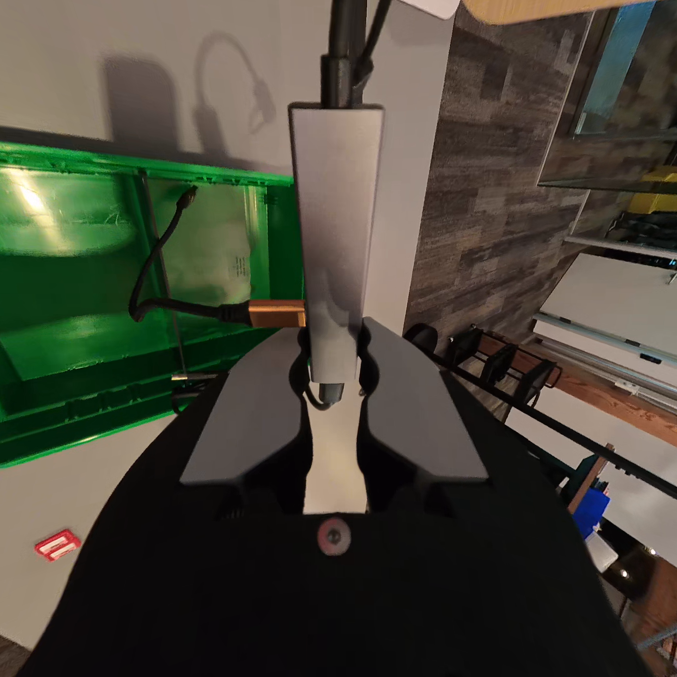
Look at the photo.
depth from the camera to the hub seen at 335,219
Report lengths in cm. roughly 8.5 cm
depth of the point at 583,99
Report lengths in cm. roughly 202.9 cm
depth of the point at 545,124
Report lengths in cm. roughly 192.0 cm
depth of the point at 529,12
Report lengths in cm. roughly 22.5 cm
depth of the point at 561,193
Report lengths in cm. roughly 254.3 cm
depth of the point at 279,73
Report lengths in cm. roughly 29.5 cm
